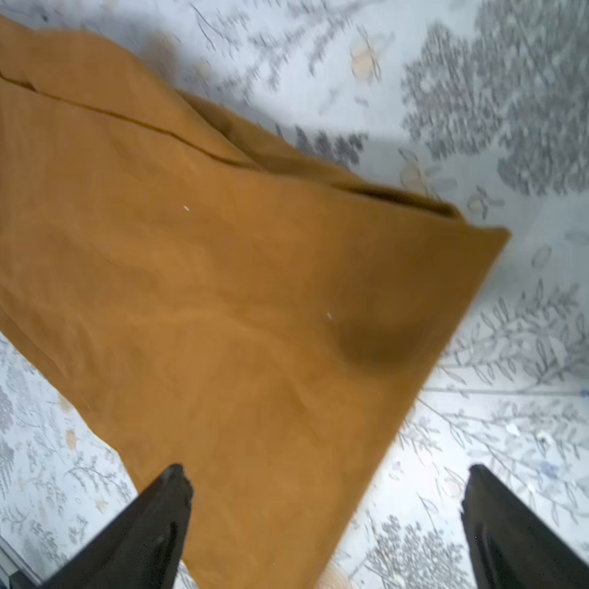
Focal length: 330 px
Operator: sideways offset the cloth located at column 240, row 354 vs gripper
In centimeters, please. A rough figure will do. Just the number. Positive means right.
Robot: -5
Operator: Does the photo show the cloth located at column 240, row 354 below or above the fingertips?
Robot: above
